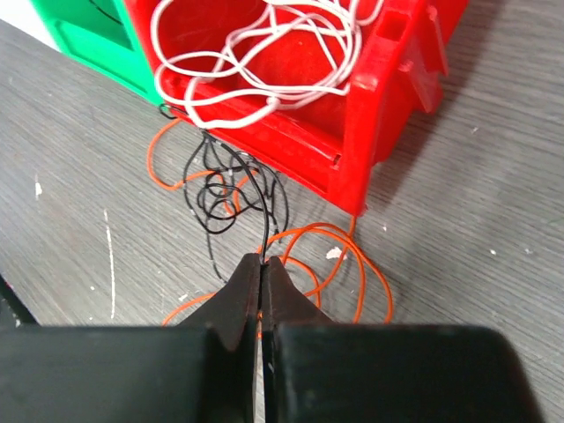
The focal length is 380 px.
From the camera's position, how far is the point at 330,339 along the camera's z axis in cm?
3.4

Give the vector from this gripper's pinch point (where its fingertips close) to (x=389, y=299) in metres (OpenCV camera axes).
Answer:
(0.058, 0.020, 0.027)

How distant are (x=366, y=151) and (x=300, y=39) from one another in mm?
102

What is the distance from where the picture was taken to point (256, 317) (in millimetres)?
85

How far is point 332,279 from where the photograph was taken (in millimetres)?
190

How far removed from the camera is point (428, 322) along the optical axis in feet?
0.570

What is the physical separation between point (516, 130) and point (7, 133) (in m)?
0.414

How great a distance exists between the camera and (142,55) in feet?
0.594

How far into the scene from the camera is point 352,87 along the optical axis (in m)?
0.110

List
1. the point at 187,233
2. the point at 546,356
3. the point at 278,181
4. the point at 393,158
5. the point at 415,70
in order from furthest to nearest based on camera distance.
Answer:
the point at 187,233, the point at 278,181, the point at 393,158, the point at 546,356, the point at 415,70

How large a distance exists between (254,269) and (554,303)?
116 millimetres

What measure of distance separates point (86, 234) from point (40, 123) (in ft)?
0.398

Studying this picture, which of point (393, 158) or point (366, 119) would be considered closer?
point (366, 119)

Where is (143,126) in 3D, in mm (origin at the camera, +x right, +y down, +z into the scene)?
(-97, -59, 262)

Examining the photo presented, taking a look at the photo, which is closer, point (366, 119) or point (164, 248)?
point (366, 119)

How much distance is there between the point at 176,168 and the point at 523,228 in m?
0.191

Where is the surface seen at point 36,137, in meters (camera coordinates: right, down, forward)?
(-0.219, -0.066, 0.331)

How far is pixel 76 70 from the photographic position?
0.999 feet

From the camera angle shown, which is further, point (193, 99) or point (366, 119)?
point (193, 99)

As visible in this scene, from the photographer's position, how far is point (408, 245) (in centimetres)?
17.4

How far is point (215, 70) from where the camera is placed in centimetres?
18.2

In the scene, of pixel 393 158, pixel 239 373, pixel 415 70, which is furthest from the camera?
pixel 393 158

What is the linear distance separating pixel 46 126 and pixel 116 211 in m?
0.123

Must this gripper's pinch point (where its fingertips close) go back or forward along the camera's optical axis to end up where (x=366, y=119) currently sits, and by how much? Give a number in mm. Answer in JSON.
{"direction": "back", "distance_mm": 33}

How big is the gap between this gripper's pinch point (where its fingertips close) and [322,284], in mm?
55

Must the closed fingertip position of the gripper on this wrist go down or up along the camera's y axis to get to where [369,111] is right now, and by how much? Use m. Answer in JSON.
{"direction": "up", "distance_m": 0.049}

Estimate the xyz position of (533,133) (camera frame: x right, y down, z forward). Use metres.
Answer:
(0.099, -0.031, 0.152)
